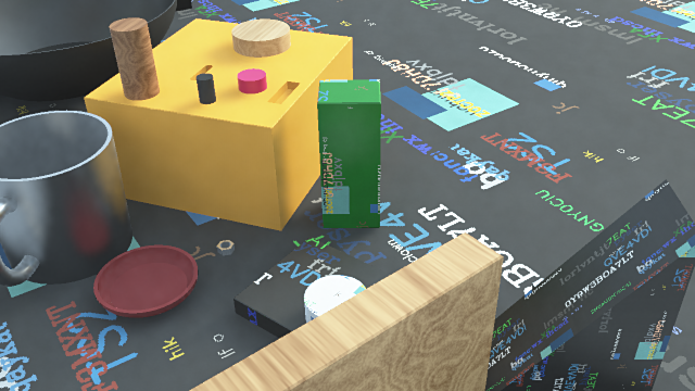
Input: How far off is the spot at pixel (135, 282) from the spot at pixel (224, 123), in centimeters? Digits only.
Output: 11.3
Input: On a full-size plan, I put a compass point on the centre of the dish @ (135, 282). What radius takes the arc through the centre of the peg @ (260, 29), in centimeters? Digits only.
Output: 19.4
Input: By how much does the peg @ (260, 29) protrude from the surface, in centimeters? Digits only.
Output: 1.3
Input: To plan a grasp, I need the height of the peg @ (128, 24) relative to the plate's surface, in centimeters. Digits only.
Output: 4.8
